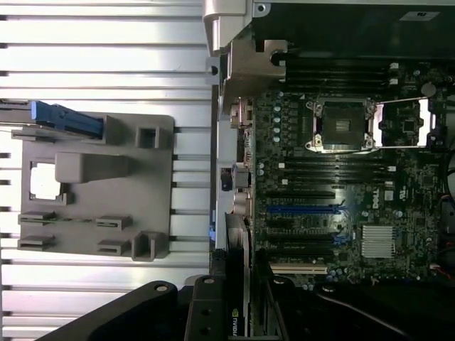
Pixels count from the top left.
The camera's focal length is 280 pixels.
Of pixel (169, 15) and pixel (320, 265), pixel (320, 265) is higher.
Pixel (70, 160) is 14.5 cm above the tabletop.
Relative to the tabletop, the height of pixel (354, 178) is 1.6 cm.
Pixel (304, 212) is 1.7 cm above the tabletop.
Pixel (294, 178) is 1.8 cm above the tabletop.
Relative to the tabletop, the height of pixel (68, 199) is 1.5 cm.
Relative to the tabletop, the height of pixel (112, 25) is 0.0 cm.
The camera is 40.4 cm above the tabletop.
